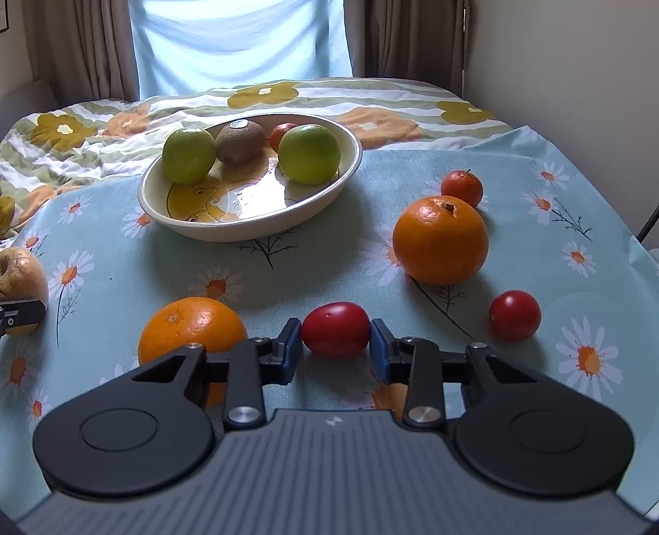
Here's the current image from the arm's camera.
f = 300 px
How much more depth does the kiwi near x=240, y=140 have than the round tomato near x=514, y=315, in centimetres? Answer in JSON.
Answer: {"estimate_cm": 12.6}
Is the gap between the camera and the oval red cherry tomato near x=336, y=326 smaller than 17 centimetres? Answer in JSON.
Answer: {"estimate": true}
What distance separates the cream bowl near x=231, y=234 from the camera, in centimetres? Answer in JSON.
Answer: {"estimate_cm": 19.8}
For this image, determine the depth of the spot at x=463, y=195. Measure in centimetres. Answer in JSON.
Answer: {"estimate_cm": 23.1}
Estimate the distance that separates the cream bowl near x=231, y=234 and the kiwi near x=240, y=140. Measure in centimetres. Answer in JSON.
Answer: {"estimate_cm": 12.5}
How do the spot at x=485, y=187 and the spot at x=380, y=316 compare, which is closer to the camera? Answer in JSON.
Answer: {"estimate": "spot at x=380, y=316"}
